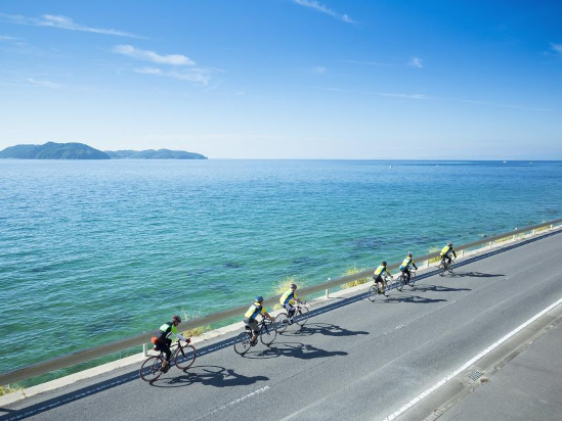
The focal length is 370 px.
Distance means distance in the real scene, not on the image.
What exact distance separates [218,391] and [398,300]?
30.6ft

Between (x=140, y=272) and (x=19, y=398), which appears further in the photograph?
(x=140, y=272)

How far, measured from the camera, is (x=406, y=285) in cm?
1771

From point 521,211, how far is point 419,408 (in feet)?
213

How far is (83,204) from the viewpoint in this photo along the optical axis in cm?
6251

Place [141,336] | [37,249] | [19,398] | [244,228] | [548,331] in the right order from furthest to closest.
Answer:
[244,228] > [37,249] > [548,331] > [141,336] > [19,398]

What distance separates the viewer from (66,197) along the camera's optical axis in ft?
234

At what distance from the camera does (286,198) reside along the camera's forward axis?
7565cm

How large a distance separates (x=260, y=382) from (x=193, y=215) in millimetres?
46201

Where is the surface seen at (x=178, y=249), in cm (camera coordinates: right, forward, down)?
(-947, 3359, 365)

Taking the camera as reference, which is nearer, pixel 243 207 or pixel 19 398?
pixel 19 398

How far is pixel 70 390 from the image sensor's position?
28.0ft

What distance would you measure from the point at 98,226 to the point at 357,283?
118 feet

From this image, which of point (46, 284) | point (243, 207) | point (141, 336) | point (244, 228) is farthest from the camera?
point (243, 207)

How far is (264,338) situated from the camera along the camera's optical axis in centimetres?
1164

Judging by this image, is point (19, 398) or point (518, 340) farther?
point (518, 340)

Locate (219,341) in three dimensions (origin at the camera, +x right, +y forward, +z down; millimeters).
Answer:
(-1926, 11406, 4112)

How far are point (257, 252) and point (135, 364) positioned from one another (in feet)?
74.8

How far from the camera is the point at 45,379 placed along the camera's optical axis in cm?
1334

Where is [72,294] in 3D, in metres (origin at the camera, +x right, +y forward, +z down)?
(-12.87, 22.18, 5.21)

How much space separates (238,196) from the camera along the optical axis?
78.5 meters

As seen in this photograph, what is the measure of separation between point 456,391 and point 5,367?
53.5 feet

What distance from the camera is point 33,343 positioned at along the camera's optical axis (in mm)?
16233
